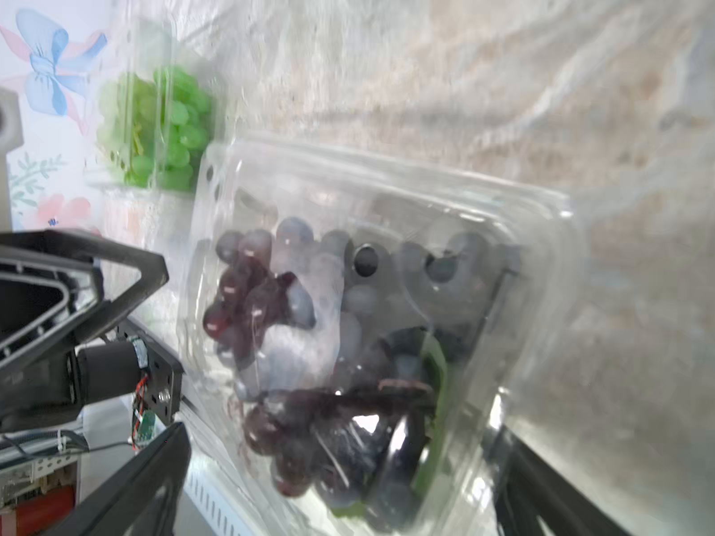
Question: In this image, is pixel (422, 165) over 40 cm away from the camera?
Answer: no

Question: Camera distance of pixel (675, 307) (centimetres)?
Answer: Around 12.8 cm.

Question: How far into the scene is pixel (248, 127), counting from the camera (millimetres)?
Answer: About 294 mm from the camera.

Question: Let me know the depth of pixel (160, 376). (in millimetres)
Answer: 352 mm.

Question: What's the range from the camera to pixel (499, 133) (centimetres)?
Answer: It's about 16.5 cm away.

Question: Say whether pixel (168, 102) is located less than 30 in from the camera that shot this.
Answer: yes

